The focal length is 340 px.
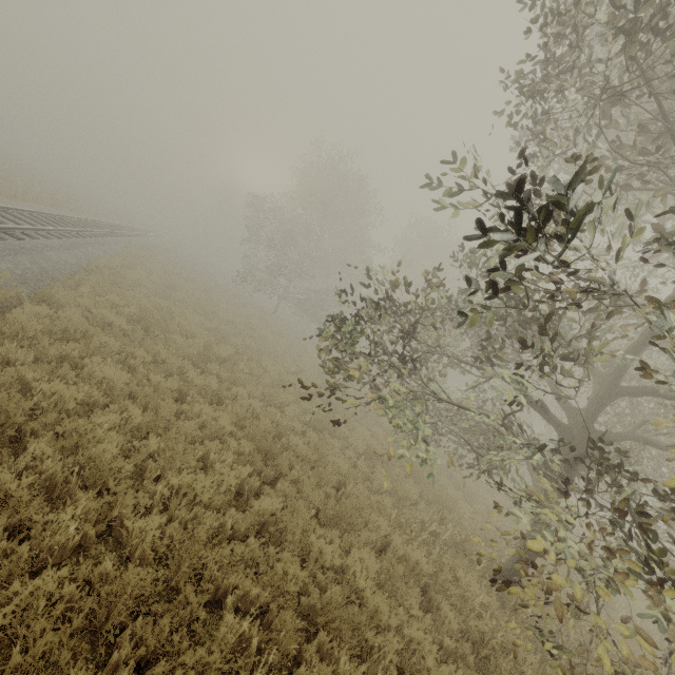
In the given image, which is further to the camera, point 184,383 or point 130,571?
point 184,383

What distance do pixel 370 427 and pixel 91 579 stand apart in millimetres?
11931

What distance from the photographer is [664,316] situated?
2762 mm

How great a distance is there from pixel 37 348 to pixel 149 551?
18.0ft

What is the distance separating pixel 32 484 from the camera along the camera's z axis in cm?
387

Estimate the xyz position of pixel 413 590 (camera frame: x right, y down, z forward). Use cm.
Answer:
(126, 415, 555)

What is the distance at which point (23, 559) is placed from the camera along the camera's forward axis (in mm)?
3268

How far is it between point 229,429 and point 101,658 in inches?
183

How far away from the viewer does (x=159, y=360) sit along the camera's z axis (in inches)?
376

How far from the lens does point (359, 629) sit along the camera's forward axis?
472 centimetres

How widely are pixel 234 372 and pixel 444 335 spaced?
25.2 feet

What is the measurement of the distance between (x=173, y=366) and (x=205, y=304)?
11.8m

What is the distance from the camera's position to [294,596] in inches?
189

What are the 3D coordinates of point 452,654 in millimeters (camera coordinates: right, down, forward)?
(1842, 5055, 5383)

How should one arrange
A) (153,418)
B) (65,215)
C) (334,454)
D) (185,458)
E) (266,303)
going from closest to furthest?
(185,458) < (153,418) < (334,454) < (65,215) < (266,303)

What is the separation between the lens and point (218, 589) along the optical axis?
4234 millimetres

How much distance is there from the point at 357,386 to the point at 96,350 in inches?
676

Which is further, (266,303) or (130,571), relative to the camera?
(266,303)

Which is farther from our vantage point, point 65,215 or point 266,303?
point 266,303

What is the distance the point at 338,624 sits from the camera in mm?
4227

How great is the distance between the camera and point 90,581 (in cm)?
368

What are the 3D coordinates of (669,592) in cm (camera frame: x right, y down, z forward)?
(330, 253, 336)

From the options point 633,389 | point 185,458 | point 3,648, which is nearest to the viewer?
point 3,648
